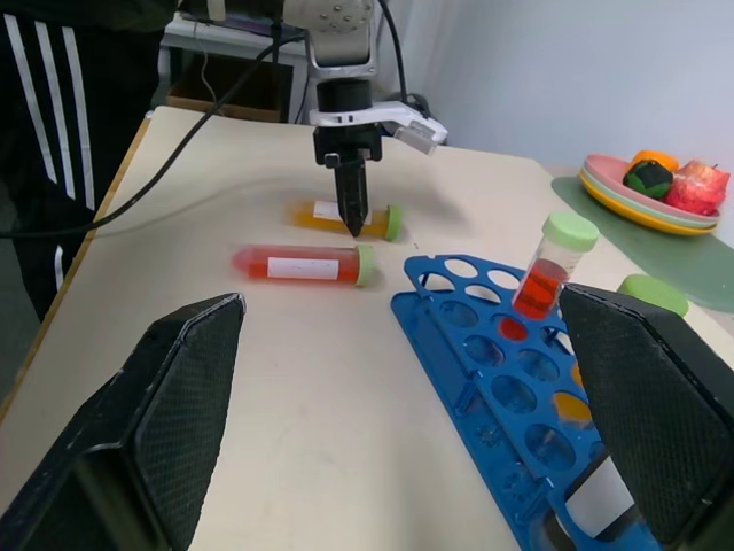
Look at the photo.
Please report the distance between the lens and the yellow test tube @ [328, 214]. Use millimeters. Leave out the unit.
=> 431
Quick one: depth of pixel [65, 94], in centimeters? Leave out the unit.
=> 54.0
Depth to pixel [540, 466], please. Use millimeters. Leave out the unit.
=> 224
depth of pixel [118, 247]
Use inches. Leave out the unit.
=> 14.2
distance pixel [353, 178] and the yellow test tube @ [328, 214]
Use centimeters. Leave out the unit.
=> 4.6
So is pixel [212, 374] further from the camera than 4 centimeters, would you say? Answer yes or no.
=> Yes.
